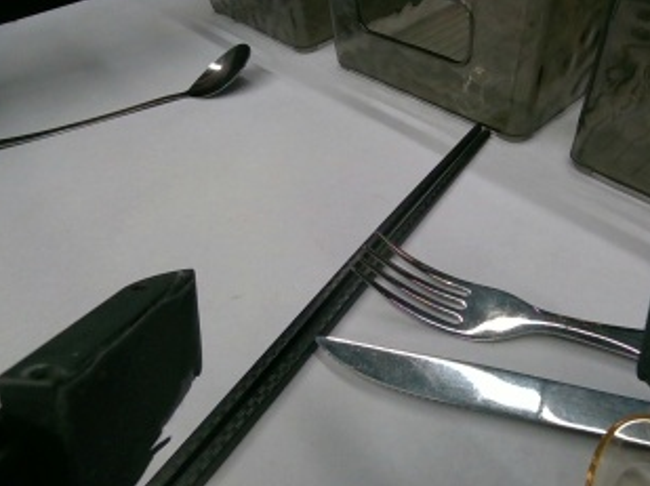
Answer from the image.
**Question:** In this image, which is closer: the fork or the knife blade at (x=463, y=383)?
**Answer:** knife blade

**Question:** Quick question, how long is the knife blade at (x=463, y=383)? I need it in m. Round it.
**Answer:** 0.09

